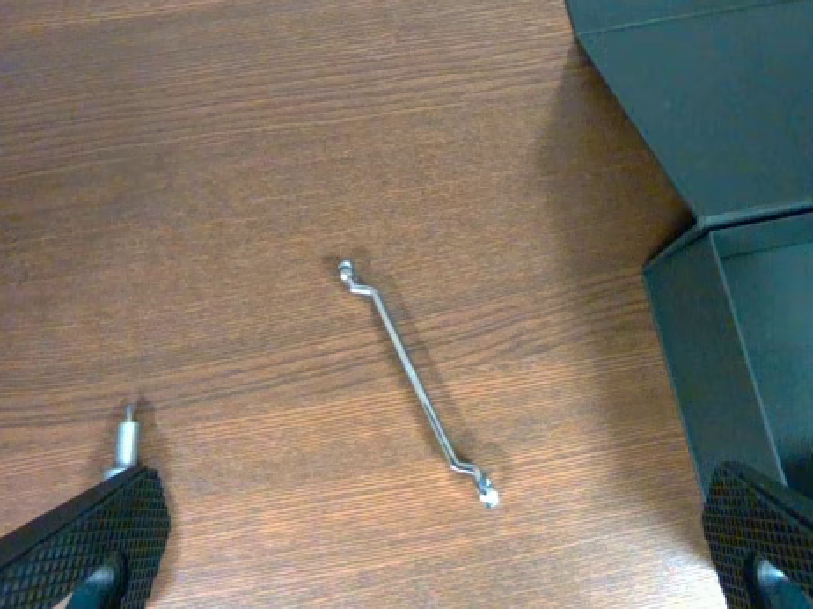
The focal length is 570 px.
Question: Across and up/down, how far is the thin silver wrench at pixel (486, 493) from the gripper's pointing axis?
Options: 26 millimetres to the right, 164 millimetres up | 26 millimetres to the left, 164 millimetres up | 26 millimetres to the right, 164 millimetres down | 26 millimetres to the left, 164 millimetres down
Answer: 26 millimetres to the right, 164 millimetres down

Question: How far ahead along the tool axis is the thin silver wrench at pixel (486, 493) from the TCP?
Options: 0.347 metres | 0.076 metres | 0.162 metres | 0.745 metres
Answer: 0.162 metres

